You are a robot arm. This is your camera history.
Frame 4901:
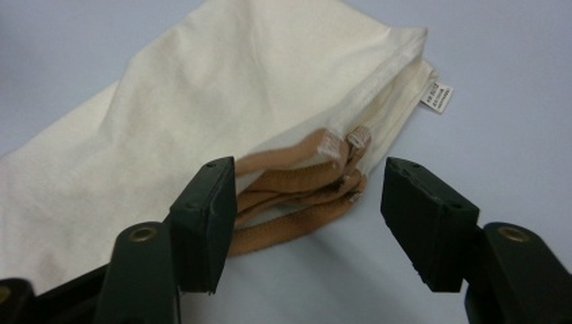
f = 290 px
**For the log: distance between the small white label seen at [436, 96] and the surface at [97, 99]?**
19.3 centimetres

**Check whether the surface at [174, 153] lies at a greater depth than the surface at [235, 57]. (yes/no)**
no

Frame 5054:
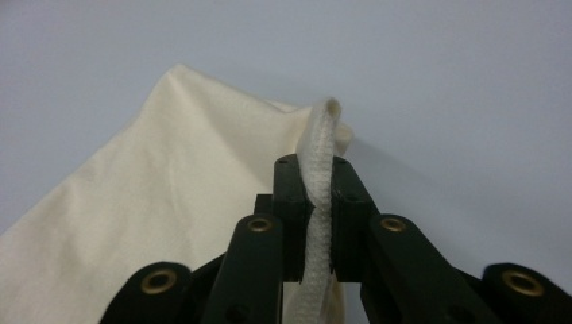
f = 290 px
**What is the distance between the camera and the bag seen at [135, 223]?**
13.7 centimetres

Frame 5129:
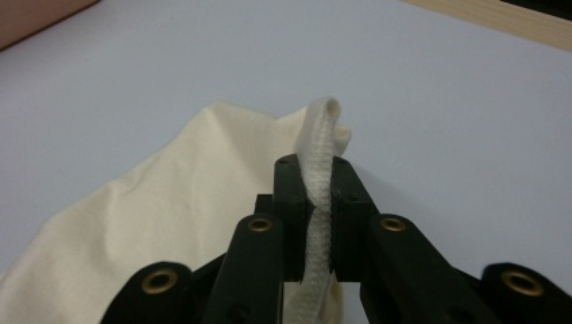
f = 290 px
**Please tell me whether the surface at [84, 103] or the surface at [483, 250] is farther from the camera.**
the surface at [84, 103]

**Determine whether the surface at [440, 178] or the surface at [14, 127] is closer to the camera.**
the surface at [440, 178]

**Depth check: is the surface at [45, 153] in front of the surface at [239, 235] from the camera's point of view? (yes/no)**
no

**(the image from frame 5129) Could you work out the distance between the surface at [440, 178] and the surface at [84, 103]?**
25.1 centimetres

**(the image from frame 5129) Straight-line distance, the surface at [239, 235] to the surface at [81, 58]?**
26.0 centimetres

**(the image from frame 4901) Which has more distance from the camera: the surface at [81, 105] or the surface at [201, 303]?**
the surface at [81, 105]

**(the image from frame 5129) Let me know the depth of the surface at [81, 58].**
24.5 centimetres

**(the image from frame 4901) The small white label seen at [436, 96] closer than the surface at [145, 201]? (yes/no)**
no

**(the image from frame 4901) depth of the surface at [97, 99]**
16.2 centimetres

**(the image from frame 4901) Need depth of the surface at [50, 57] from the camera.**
17.8 centimetres

